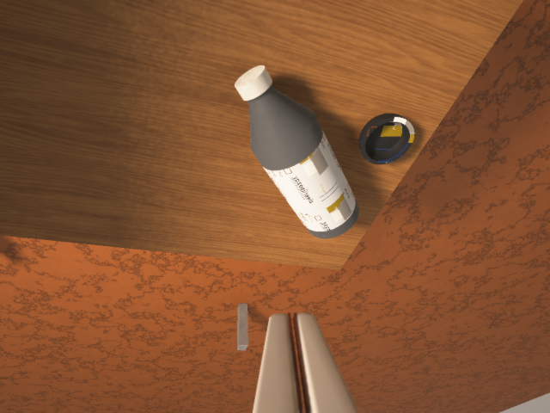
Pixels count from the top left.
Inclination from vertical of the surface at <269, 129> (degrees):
58
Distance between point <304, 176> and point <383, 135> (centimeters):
12.0
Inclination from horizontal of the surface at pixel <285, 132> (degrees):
32
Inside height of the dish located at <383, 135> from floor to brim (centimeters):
1.5
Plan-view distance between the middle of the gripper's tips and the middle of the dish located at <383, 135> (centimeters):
15.2
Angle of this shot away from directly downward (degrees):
42
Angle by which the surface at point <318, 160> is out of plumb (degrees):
54
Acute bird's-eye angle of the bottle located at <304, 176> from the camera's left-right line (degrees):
61
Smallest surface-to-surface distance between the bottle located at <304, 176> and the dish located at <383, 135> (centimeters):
2.9
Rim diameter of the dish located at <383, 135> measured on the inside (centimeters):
4.9
